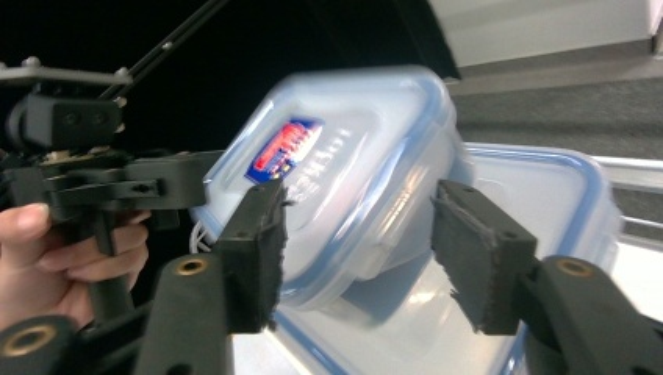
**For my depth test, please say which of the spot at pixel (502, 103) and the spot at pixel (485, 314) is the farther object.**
The spot at pixel (502, 103)

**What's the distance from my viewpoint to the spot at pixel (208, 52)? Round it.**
117 cm

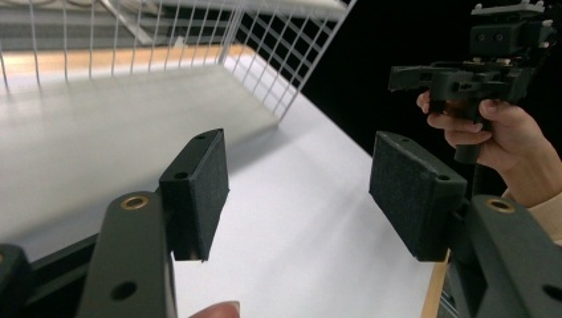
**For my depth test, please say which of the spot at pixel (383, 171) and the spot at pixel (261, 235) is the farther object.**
The spot at pixel (261, 235)

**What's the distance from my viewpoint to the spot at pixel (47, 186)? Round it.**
24 cm

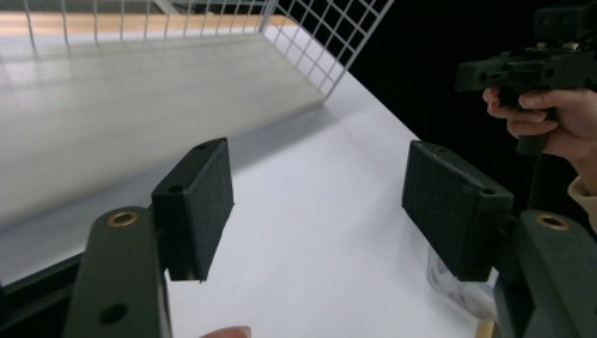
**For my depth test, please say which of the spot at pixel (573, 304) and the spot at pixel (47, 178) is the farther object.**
The spot at pixel (47, 178)

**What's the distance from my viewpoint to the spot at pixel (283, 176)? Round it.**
33 cm

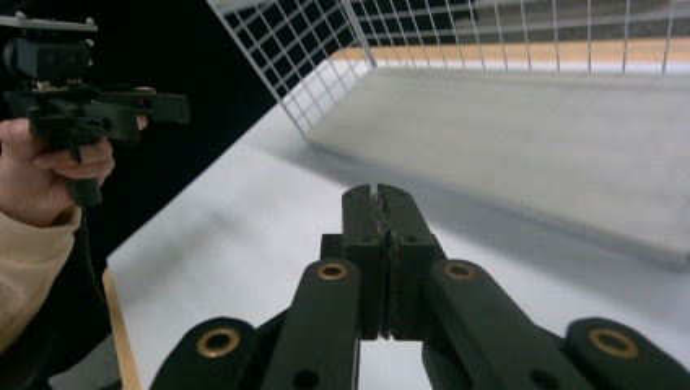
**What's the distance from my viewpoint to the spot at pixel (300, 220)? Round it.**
39 cm

